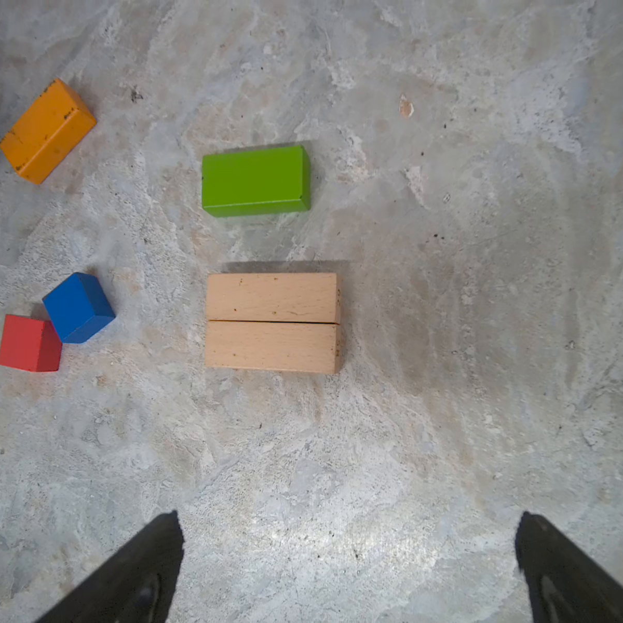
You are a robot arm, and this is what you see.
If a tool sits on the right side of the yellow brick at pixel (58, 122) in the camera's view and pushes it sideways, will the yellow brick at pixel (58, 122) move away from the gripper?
yes

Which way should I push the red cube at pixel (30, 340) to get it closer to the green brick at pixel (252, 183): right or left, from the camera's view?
right

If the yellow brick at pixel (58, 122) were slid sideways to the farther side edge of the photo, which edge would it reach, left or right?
right

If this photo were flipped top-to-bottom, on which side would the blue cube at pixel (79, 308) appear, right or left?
left

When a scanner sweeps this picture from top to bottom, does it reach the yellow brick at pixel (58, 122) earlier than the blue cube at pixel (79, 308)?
yes

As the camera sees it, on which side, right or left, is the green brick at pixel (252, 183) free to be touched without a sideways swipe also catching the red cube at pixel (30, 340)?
right

